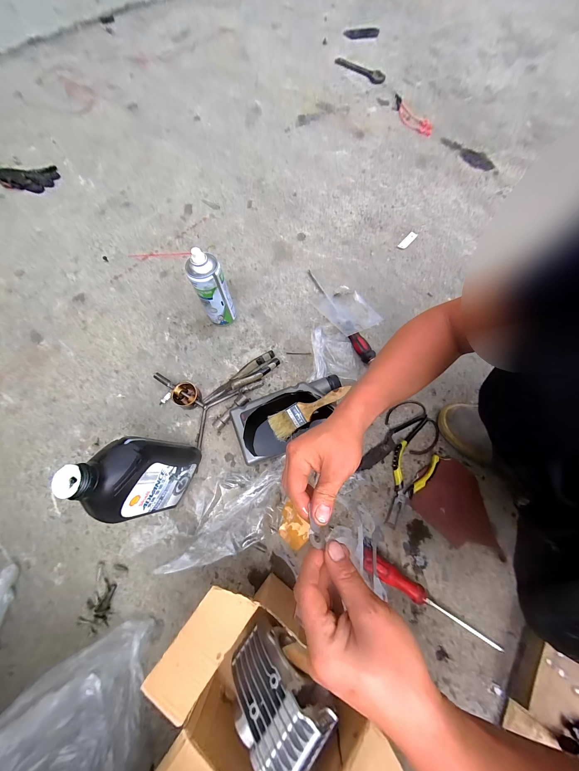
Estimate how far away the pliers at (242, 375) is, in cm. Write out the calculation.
Edge pixels: (204, 404), (274, 353)
Actual span parallel to the image plane ≈ 19.0 cm
Apparent span = √((274 − 204)² + (404 − 353)²) = 87 px
Focal length ≈ 250 px
Depth = focal length × actual span / apparent span = 250 × 19.0 / 87 = 54.6 cm
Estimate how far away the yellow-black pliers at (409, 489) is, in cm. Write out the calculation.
Edge pixels: (405, 440), (393, 527)
Actual span parallel to the image plane ≈ 16.7 cm
Apparent span = √((405 − 393)² + (527 − 440)²) = 88 px
Depth = focal length × actual span / apparent span = 250 × 16.7 / 88 = 47.4 cm
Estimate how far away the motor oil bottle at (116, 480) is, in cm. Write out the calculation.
Edge pixels: (53, 495), (201, 453)
Actual span parallel to the image plane ≈ 23.9 cm
Apparent span = √((201 − 53)² + (495 − 453)²) = 154 px
Depth = focal length × actual span / apparent span = 250 × 23.9 / 154 = 38.8 cm
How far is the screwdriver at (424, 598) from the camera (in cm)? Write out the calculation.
Edge pixels: (364, 547), (502, 652)
Actual span parallel to the image plane ≈ 28.4 cm
Apparent span = √((502 − 364)² + (652 − 547)²) = 173 px
Depth = focal length × actual span / apparent span = 250 × 28.4 / 173 = 41.0 cm
